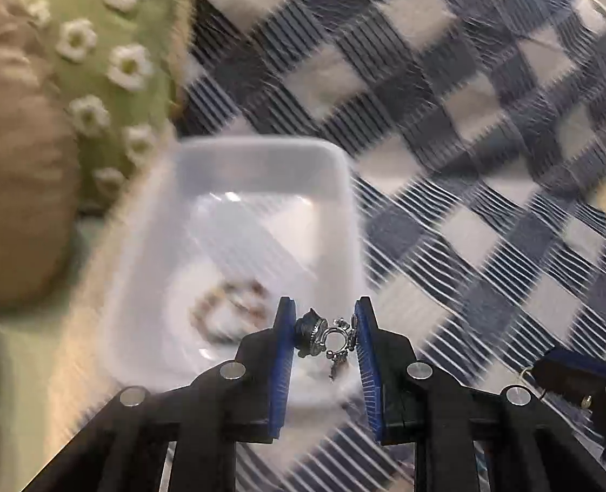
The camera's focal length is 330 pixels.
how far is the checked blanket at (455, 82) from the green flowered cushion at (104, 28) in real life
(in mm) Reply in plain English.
Straight-line distance, the green flowered cushion at (104, 28) to the checked blanket at (455, 82): 413 mm.
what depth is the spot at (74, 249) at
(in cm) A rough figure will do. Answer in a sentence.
The range from the camera to the spot at (74, 249) is 35 cm.
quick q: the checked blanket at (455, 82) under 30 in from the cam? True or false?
True
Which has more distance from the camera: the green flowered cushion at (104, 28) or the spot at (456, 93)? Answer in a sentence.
Looking at the spot at (456, 93) and the green flowered cushion at (104, 28), the one further back is the spot at (456, 93).
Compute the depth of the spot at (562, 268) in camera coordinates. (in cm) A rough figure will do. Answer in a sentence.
Seen from the camera, the spot at (562, 268) lies at a depth of 34 cm.
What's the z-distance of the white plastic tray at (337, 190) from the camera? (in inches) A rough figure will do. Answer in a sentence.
Looking through the camera, the white plastic tray at (337, 190) is about 13 in away.
